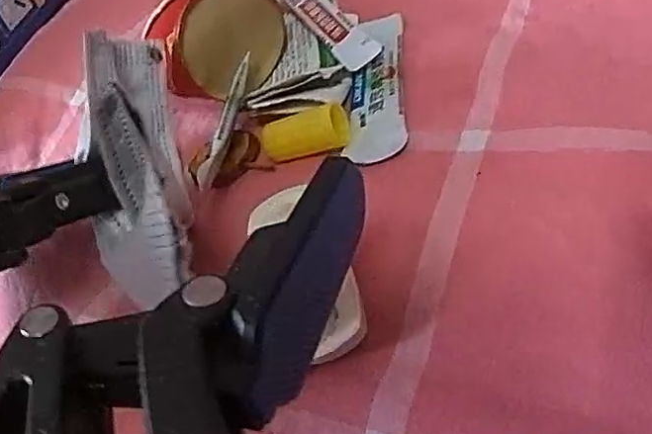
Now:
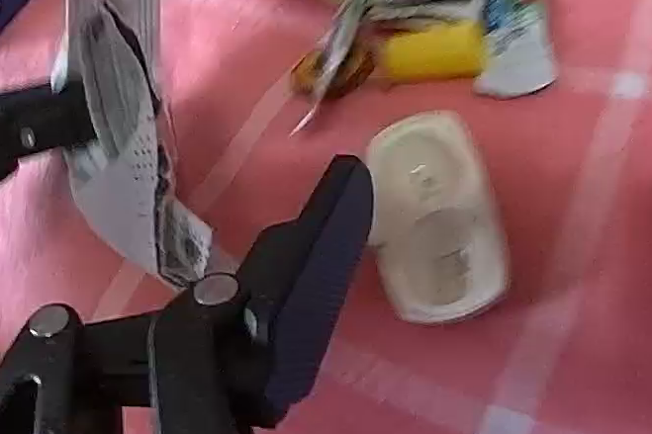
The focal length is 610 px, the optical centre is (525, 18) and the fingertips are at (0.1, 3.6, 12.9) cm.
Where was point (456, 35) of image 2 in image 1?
[321, 115]
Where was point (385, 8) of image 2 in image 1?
[263, 98]
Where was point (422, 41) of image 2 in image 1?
[293, 123]
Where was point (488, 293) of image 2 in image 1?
[346, 336]
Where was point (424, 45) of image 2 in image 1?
[294, 128]
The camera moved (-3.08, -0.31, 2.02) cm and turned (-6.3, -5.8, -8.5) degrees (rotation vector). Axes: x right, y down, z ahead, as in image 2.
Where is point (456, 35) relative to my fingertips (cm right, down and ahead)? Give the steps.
Same point in image 1: (321, 115)
Lens distortion: too large to triangulate
Depth ≈ 18.3 cm
Right of the camera = (x − centre x) × depth ÷ focal length = (456 − 525) × 18.3 ÷ 610 = -2.1 cm
Down from the camera = (y − centre y) × depth ÷ focal length = (35 − 18) × 18.3 ÷ 610 = 0.5 cm
Offset = (right, down, depth) − fingertips = (-2.1, 0.5, 18.3) − (0.1, 3.6, 12.9) = (-2.2, -3.1, 5.4) cm
Between the fingers? no
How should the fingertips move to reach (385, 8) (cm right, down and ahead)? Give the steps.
Same point in image 1: (263, 98)
Lens distortion: too large to triangulate
Depth ≈ 20.0 cm
Right of the camera = (x − centre x) × depth ÷ focal length = (385 − 525) × 20.0 ÷ 610 = -4.6 cm
Down from the camera = (y − centre y) × depth ÷ focal length = (8 − 18) × 20.0 ÷ 610 = -0.3 cm
Offset = (right, down, depth) − fingertips = (-4.6, -0.3, 20.0) − (0.1, 3.6, 12.9) = (-4.7, -3.9, 7.1) cm
Between the fingers? no
